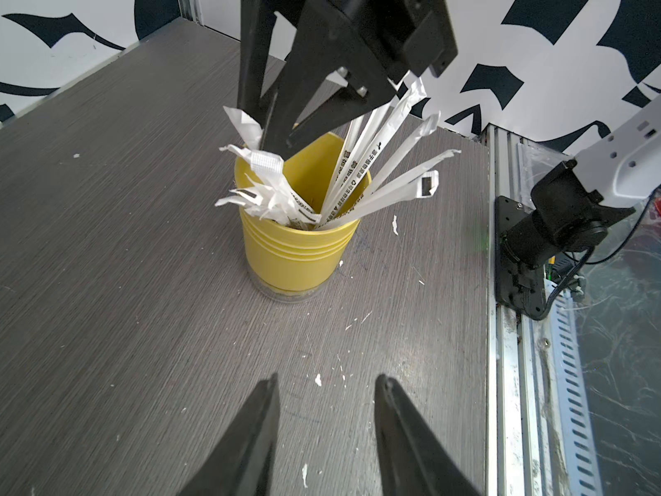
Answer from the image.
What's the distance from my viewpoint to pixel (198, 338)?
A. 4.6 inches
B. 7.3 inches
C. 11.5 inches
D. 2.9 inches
C.
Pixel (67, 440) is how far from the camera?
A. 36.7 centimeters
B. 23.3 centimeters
B.
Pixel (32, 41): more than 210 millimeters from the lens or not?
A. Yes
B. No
A.
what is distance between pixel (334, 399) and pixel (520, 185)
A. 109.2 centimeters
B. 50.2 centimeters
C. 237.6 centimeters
B.
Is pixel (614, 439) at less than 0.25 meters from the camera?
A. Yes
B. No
B.
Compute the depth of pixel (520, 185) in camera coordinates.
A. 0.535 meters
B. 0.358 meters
A.
